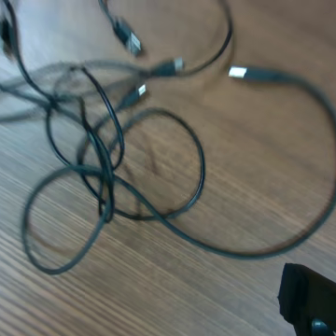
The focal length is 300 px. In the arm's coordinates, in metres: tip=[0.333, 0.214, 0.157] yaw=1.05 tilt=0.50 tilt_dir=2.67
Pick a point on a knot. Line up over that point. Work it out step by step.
Knot: pixel (100, 173)
Spot straight below the gripper: (147, 223)
Offset right in the picture ≈ -0.041 m
Offset up in the picture ≈ 0.042 m
Picture right, in the arm's axes = (cos(yaw), sin(yaw)) = (cos(1.05), sin(1.05)) = (0.498, 0.867)
Picture up, in the arm's axes = (-sin(yaw), cos(yaw)) = (-0.867, 0.498)
Move = offset right · picture right + offset up · picture up = -0.041 · (0.498, 0.867) + 0.042 · (-0.867, 0.498) = (-0.057, -0.015) m
Goal = tip + move = (0.333, 0.214) + (-0.057, -0.015) = (0.276, 0.199) m
Distance to move = √((-0.057)² + (-0.015)²) = 0.059 m
Lined up to begin with (within 0.02 m)? 0.059 ≥ 0.02, so no
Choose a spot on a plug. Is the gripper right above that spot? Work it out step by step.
Plug: pixel (238, 72)
Spot straight below the gripper: (147, 223)
Offset right in the picture ≈ 0.077 m
Offset up in the picture ≈ 0.129 m
Picture right, in the arm's axes = (cos(yaw), sin(yaw)) = (cos(1.05), sin(1.05)) = (0.498, 0.867)
Picture up, in the arm's axes = (-sin(yaw), cos(yaw)) = (-0.867, 0.498)
Move = offset right · picture right + offset up · picture up = 0.077 · (0.498, 0.867) + 0.129 · (-0.867, 0.498) = (-0.073, 0.131) m
Goal = tip + move = (0.333, 0.214) + (-0.073, 0.131) = (0.260, 0.345) m
Distance to move = √((-0.073)² + 0.131²) = 0.150 m
Lined up (within 0.02 m)? 0.150 ≥ 0.02, so no
